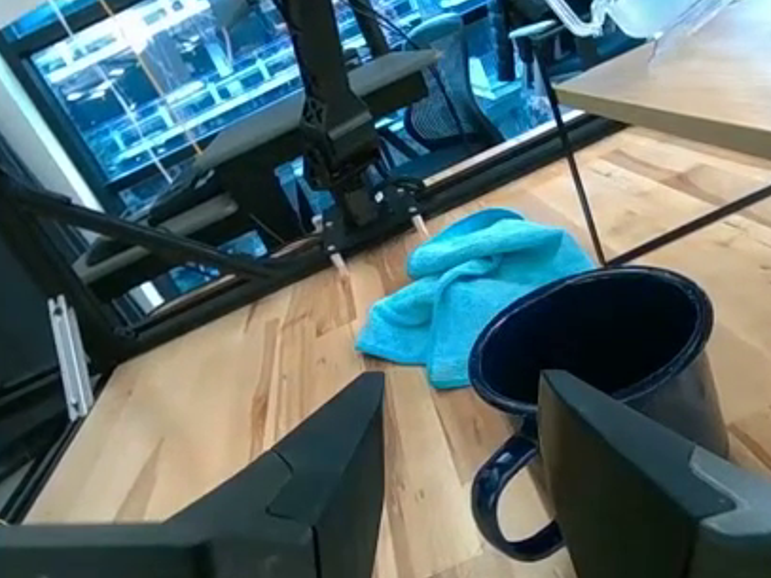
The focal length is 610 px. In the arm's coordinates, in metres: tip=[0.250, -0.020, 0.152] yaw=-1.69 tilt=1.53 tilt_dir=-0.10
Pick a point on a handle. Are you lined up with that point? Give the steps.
Handle: pixel (516, 453)
Where the gripper would land, going straight down: below the image
Gap right in the image ≈ -0.009 m
Gap up in the image ≈ 0.109 m
Image right, in the arm's axes = (cos(yaw), sin(yaw)) = (cos(-1.69), sin(-1.69)) = (-0.119, -0.993)
Image up, in the arm's axes = (-sin(yaw), cos(yaw)) = (0.993, -0.119)
Move = gap right · image right + gap up · image up = -0.009 · (-0.119, -0.993) + 0.109 · (0.993, -0.119) = (0.109, -0.004) m
New position = tip + move = (0.250, -0.020) + (0.109, -0.004) = (0.359, -0.024) m
Distance to move = √(0.109² + (-0.004)²) = 0.109 m
Lined up (within 0.02 m)? 0.109 ≥ 0.02, so no
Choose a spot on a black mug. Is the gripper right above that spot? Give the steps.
Black mug: pixel (612, 326)
Where the gripper would land, going straight down: below the image
Gap right in the image ≈ 0.052 m
Gap up in the image ≈ 0.177 m
Image right, in the arm's axes = (cos(yaw), sin(yaw)) = (cos(-1.69), sin(-1.69)) = (-0.119, -0.993)
Image up, in the arm's axes = (-sin(yaw), cos(yaw)) = (0.993, -0.119)
Move = gap right · image right + gap up · image up = 0.052 · (-0.119, -0.993) + 0.177 · (0.993, -0.119) = (0.170, -0.073) m
New position = tip + move = (0.250, -0.020) + (0.170, -0.073) = (0.420, -0.093) m
Distance to move = √(0.170² + (-0.073)²) = 0.185 m
Lined up (within 0.02 m)? 0.185 ≥ 0.02, so no
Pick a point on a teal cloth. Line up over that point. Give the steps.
Teal cloth: pixel (499, 254)
Where the gripper would land, going straight down: below the image
Gap right in the image ≈ 0.014 m
Gap up in the image ≈ 0.398 m
Image right, in the arm's axes = (cos(yaw), sin(yaw)) = (cos(-1.69), sin(-1.69)) = (-0.119, -0.993)
Image up, in the arm's axes = (-sin(yaw), cos(yaw)) = (0.993, -0.119)
Move = gap right · image right + gap up · image up = 0.014 · (-0.119, -0.993) + 0.398 · (0.993, -0.119) = (0.394, -0.061) m
New position = tip + move = (0.250, -0.020) + (0.394, -0.061) = (0.644, -0.081) m
Distance to move = √(0.394² + (-0.061)²) = 0.399 m
Lined up already (within 0.02 m)? 0.399 ≥ 0.02, so no
